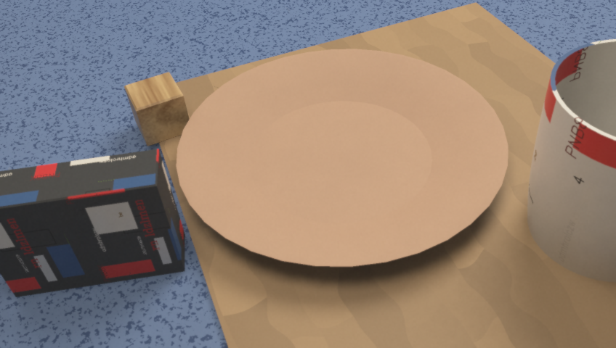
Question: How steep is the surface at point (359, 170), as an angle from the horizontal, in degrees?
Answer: 0

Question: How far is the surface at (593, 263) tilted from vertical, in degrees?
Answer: 8

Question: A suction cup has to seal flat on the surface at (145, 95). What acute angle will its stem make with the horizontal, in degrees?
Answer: 90

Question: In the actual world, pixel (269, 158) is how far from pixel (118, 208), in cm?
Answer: 12.9

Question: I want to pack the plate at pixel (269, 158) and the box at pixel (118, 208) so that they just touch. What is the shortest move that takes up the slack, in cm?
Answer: 0.8

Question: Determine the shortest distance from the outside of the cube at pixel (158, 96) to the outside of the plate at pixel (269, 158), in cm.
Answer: 0.6

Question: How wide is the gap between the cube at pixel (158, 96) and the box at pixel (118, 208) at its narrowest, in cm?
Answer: 8.9

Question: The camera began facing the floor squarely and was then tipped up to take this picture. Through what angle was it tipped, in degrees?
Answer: 47

